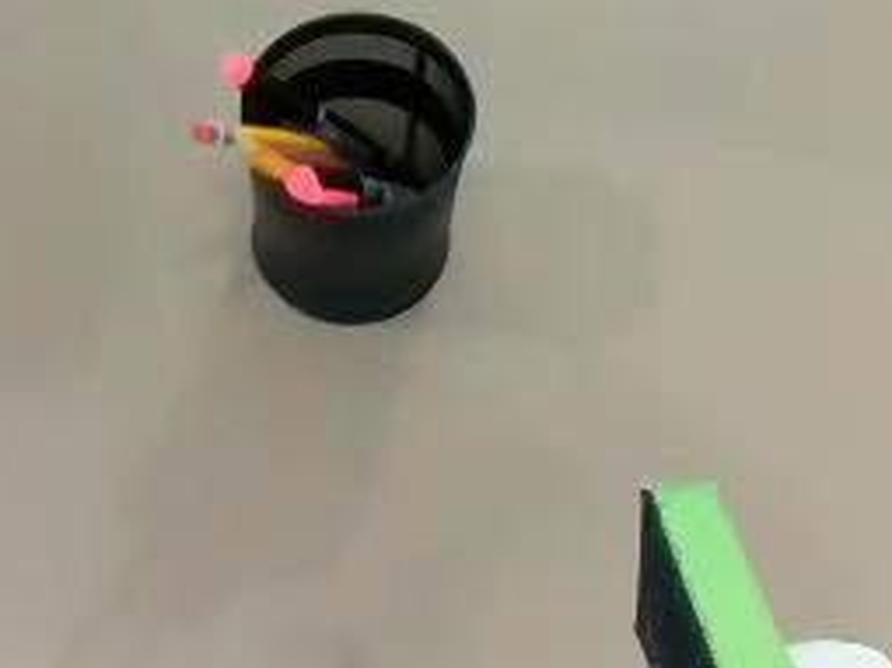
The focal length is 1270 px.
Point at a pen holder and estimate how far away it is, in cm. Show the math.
Location: (365, 82)
Endpoints: (358, 15), (358, 323)
Apparent size = 323 − 15 = 308 px
True size ≈ 12.3 cm
Depth = focal length × true size ÷ apparent size = 1270 × 12.3 ÷ 308 = 50.7 cm
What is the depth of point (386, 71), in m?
0.474
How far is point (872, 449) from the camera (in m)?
0.477
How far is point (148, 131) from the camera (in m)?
0.552
